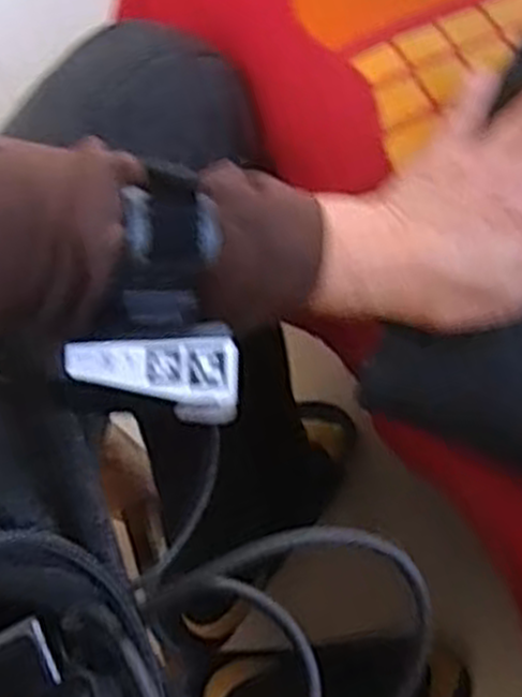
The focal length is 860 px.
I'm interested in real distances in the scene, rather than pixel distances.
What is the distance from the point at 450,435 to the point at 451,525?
0.436m

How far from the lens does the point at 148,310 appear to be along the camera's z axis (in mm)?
348

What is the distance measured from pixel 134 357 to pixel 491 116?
0.738ft

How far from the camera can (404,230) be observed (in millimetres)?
379

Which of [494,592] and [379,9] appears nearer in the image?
[379,9]

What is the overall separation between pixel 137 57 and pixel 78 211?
209 millimetres

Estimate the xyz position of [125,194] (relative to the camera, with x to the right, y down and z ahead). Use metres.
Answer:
(-0.052, -0.061, 0.336)

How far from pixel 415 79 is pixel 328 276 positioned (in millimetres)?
196

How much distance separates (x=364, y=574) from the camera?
0.836 metres

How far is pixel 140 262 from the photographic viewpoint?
33.7 centimetres

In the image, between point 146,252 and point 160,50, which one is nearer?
point 146,252

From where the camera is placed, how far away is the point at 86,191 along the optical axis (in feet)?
1.054

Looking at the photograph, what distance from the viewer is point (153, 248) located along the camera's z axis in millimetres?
336

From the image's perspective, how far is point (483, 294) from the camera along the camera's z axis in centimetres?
39.2

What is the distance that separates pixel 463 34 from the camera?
0.501 metres

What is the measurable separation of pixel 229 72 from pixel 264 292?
20.9 cm

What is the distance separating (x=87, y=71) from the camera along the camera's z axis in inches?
19.52

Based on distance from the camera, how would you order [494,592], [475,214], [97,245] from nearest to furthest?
[97,245] → [475,214] → [494,592]

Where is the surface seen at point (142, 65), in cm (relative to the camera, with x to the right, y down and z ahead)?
(-7.0, -16.4, 48.7)

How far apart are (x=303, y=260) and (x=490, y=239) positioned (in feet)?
0.313

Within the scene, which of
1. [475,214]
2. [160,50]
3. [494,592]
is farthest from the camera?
[494,592]

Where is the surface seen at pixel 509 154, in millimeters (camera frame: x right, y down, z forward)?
(124, -96, 408)
